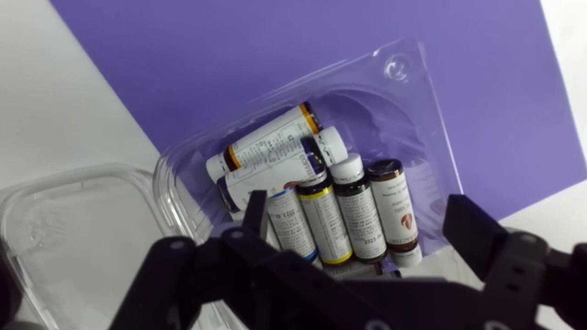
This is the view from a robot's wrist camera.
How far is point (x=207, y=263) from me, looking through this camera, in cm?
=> 11.0 cm or so.
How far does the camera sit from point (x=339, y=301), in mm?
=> Roughly 77 mm from the viewpoint.
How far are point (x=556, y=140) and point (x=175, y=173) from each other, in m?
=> Best guess: 0.266 m.
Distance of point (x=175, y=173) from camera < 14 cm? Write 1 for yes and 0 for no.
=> 0
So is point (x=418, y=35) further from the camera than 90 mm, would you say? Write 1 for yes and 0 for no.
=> 1
